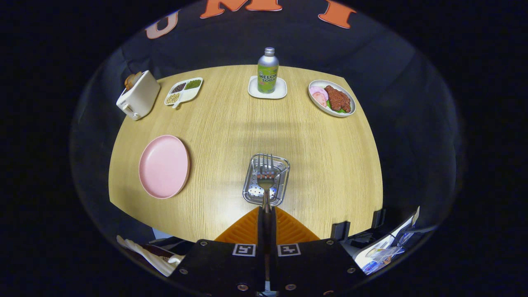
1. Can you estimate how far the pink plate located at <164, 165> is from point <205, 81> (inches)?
I get 16.4in.
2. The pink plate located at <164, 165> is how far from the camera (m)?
Maybe 0.313m.
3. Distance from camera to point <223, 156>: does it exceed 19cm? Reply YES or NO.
YES.
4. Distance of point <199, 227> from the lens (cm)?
It's roughly 26.7cm from the lens.
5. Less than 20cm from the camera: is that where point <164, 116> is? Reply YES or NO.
NO.
